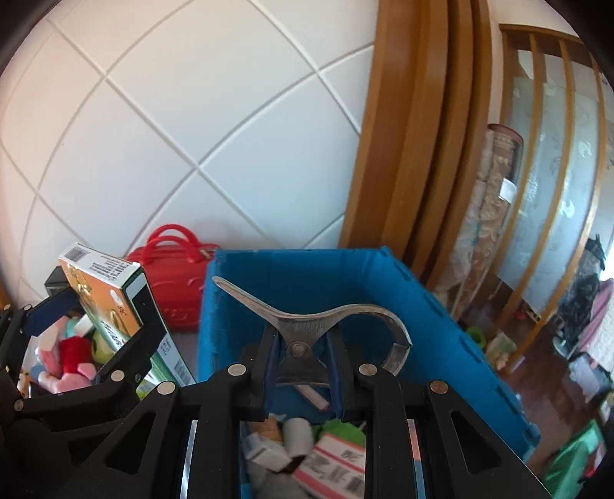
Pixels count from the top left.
From the surface at (444,260) to the surface at (474,314) it is 24.6in.
The surface at (495,191) has a depth from the camera of 28.9in.
The distance between the lens and the surface at (252,139) is 21.6in.
The real-world distance between the surface at (252,233) and the surface at (502,299) is approximately 55.0in.
The surface at (444,260) lies at roughly 33.7in from the camera.
The surface at (252,233) appears at a camera distance of 27.1in.
Comparing the surface at (502,299) with the surface at (175,408), the nearer to the camera is the surface at (175,408).
